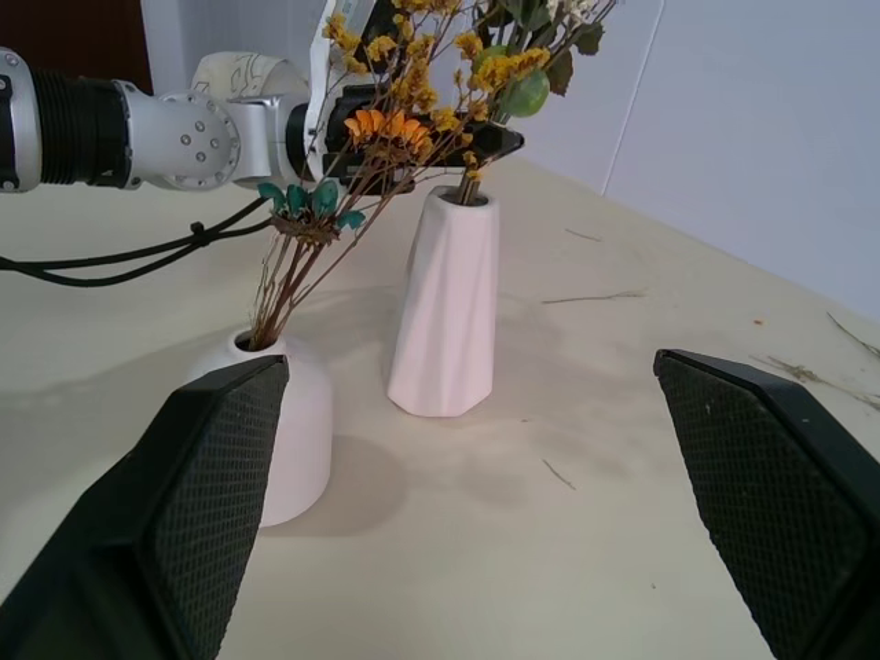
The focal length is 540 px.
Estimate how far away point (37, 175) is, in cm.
26.3
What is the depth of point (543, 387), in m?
0.411
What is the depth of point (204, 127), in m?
0.299
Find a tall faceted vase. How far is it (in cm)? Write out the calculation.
Pixel: (442, 367)
Endpoints: (438, 417), (449, 188)
Span in pixels = √((449 − 438)² + (417 − 188)²) = 229 px
Actual span ≈ 14.9 cm
Distance = focal length × actual span / span in pixels = 540 × 14.9 / 229 = 35.1 cm
